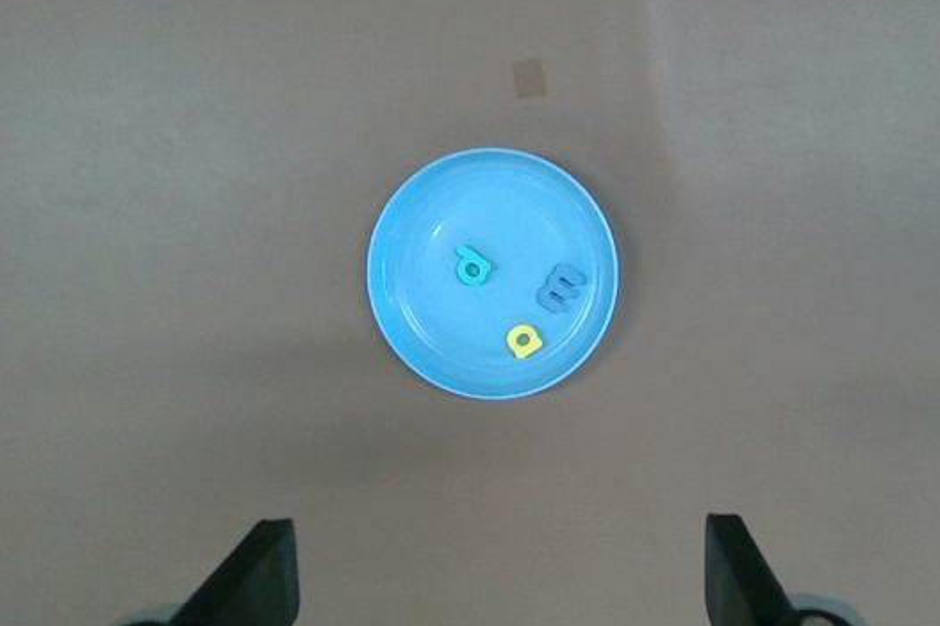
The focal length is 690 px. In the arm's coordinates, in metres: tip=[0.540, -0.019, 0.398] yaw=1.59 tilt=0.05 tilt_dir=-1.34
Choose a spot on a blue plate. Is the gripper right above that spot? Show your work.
Blue plate: at (493, 252)
Where the gripper would land: (561, 297)
Error right in the picture ≈ -0.054 m
Error up in the picture ≈ 0.036 m
Picture right, in the arm's axes = (cos(yaw), sin(yaw)) = (cos(1.59), sin(1.59)) = (-0.019, 1.000)
Picture up, in the arm's axes = (-sin(yaw), cos(yaw)) = (-1.000, -0.019)
Move = error right * picture right + error up * picture up = -0.054 * (-0.019, 1.000) + 0.036 * (-1.000, -0.019) = (-0.035, -0.055) m
Target = tip + move = (0.540, -0.019) + (-0.035, -0.055) = (0.505, -0.074) m
Length of the move = sqrt((-0.035)^2 + (-0.055)^2) = 0.065 m
Lined up (within 0.02 m)? 0.065 >= 0.02, so no
